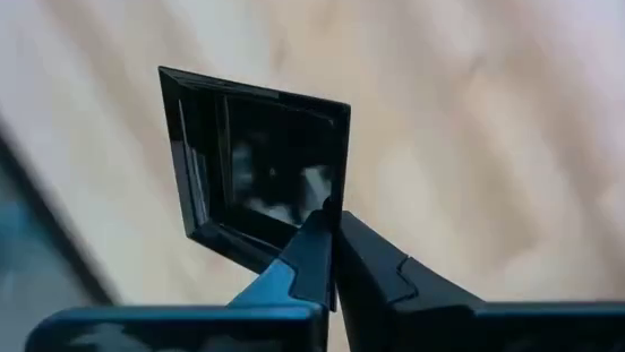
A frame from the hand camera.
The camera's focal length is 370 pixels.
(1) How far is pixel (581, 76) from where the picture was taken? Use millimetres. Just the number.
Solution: 223
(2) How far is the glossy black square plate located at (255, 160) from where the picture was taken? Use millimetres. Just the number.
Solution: 123
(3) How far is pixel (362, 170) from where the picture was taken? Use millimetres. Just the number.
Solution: 237
